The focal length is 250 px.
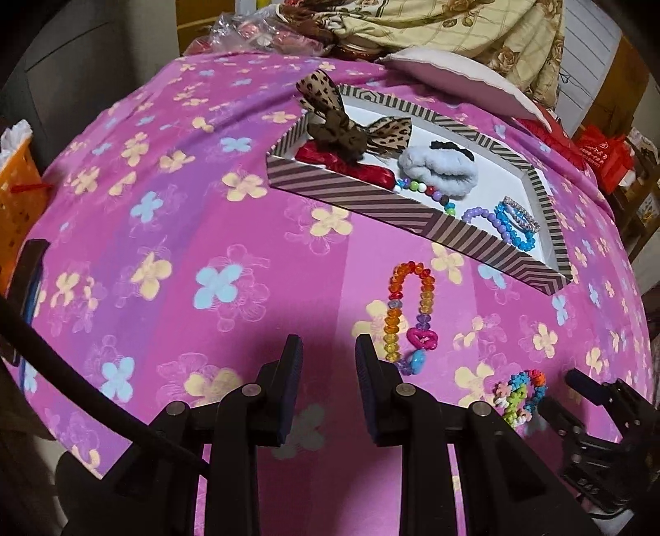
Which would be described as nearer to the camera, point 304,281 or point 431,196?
point 304,281

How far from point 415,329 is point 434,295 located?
0.04 metres

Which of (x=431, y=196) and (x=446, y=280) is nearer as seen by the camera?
(x=446, y=280)

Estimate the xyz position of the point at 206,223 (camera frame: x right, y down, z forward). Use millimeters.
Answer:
(-107, -46, 196)

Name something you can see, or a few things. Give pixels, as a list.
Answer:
- rainbow bead bracelet (406,313)

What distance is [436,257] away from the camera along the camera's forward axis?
207 millimetres

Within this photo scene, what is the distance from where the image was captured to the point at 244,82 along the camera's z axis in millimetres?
365

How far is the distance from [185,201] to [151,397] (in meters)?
0.17

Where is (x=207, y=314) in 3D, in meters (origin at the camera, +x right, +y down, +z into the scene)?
(-0.086, 0.026, 0.161)

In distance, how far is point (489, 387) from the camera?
0.16 m

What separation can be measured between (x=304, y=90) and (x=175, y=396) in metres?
0.29

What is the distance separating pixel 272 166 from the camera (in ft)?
0.65

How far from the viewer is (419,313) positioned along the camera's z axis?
0.589 feet

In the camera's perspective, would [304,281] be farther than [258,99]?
No

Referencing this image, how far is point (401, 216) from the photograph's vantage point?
0.20m

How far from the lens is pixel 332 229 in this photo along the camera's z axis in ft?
0.68

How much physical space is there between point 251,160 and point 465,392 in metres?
0.29

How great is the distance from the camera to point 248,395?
0.241 feet
